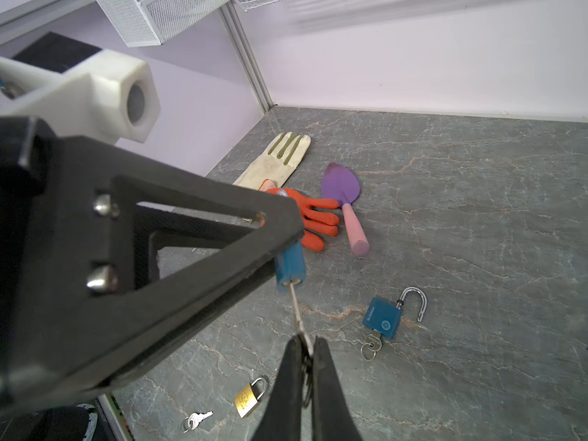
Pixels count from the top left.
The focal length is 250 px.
(1) ok so the orange glove at (x=314, y=225) and the brass padlock at (x=249, y=397), which one is further away from the camera in this shot
Solution: orange glove
(2) ok so point (x=303, y=87) and point (x=513, y=358), which one is further away from the camera in this shot
Solution: point (x=303, y=87)
(3) ok so the purple trowel at (x=343, y=190) and the loose key at (x=196, y=419), which one is further away from the camera in this shot
Solution: purple trowel
